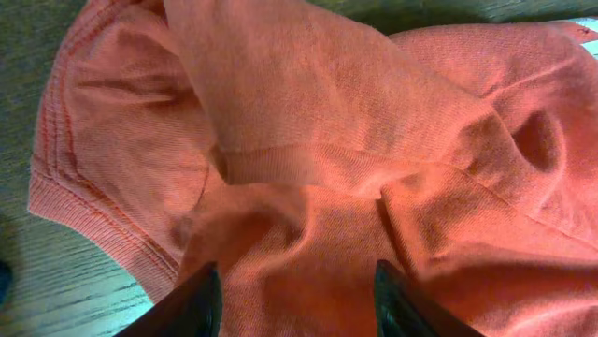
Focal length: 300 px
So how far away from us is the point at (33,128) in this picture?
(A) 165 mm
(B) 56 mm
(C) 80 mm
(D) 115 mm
(D) 115 mm
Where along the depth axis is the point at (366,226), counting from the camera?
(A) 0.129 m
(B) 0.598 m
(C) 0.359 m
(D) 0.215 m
(A) 0.129 m
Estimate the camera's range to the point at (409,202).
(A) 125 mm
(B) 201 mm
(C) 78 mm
(A) 125 mm
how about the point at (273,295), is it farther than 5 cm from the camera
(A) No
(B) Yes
(B) Yes
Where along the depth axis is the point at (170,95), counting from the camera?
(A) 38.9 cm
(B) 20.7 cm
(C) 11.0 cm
(C) 11.0 cm
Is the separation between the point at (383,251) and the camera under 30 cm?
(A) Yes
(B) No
(A) Yes
